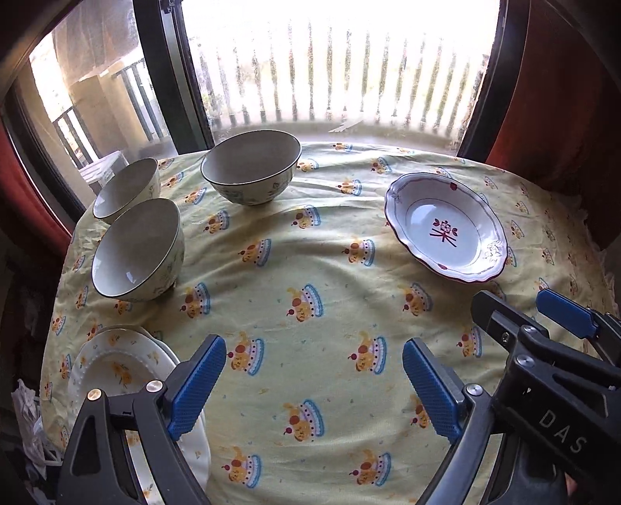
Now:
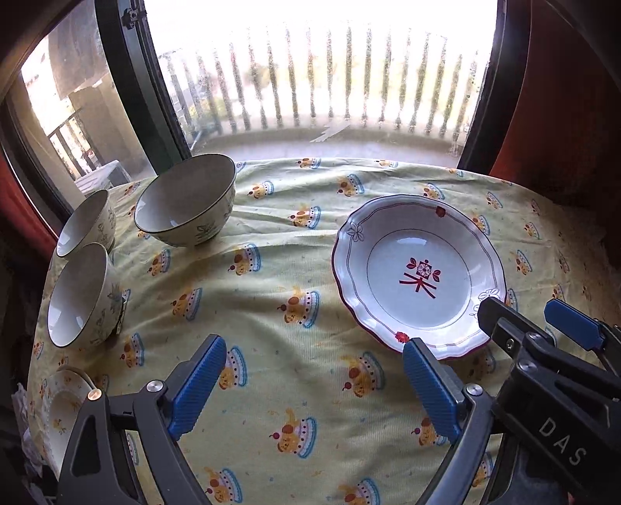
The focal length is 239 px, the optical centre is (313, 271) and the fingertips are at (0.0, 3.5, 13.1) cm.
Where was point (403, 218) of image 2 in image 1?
[426, 190]
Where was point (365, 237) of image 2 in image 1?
[402, 201]
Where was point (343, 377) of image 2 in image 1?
[402, 300]
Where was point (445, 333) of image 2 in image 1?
[468, 269]
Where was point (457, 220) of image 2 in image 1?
[466, 193]
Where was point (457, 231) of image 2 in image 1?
[467, 201]
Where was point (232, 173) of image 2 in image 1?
[297, 145]
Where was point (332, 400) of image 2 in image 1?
[397, 319]
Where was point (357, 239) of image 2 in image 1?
[398, 201]
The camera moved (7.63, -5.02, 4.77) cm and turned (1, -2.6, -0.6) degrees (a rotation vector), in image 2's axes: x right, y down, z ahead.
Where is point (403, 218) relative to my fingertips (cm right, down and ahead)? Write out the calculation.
Same point in image 1: (426, 190)
Lens distortion: too large to triangulate
Depth ≈ 24.1 cm
Right of the camera ≈ 9.8 cm
Down from the camera ≈ -5.7 cm
From the fingertips = (right, down, depth) - fingertips = (9.8, -5.7, 24.1) - (0.0, 3.5, 13.1) = (9.8, -9.2, 11.0) cm
Would the fingertips close on that exact spot? no
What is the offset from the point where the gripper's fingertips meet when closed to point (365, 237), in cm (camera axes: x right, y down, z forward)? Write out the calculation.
Same point in image 1: (402, 201)
Lens distortion: too large to triangulate
Depth ≈ 22.8 cm
Right of the camera ≈ 5.1 cm
Down from the camera ≈ -3.3 cm
From the fingertips = (right, down, depth) - fingertips = (5.1, -3.3, 22.8) - (0.0, 3.5, 13.1) = (5.1, -6.8, 9.7) cm
Would the fingertips close on that exact spot? no
